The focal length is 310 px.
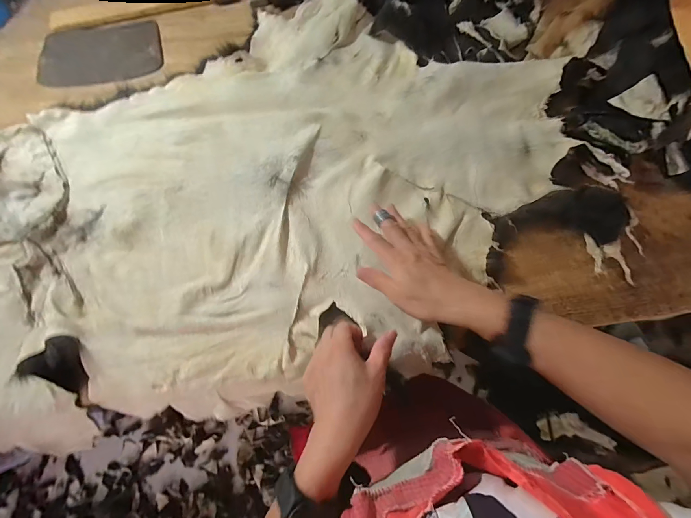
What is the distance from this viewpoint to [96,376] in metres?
0.388

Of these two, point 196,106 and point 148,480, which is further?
point 148,480

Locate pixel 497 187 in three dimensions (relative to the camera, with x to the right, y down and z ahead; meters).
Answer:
(0.222, -0.105, 0.453)

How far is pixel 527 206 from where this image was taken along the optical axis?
434 millimetres

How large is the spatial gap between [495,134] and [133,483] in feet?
5.587

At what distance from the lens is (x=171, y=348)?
396mm

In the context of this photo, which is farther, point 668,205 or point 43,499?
point 43,499

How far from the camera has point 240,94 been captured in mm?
519

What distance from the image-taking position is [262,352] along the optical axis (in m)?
0.394

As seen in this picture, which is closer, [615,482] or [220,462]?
[615,482]

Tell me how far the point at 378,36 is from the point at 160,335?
58.0 centimetres

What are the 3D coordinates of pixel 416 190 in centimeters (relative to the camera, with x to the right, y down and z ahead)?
(10.5, -10.1, 45.6)

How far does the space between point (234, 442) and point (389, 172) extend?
1266 millimetres

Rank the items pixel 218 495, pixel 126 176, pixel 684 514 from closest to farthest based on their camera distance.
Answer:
pixel 684 514, pixel 126 176, pixel 218 495

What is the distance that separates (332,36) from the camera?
0.532m

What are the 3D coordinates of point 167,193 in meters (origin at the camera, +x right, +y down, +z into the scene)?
(-0.271, -0.099, 0.471)

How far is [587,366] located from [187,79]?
677mm

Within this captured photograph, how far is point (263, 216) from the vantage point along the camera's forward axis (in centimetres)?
45.2

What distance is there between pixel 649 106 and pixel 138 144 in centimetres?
79.0

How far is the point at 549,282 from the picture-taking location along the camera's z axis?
0.424 meters

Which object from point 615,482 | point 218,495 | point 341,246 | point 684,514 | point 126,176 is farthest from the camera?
point 218,495

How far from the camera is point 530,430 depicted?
1177 millimetres

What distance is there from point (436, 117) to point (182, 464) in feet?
4.896
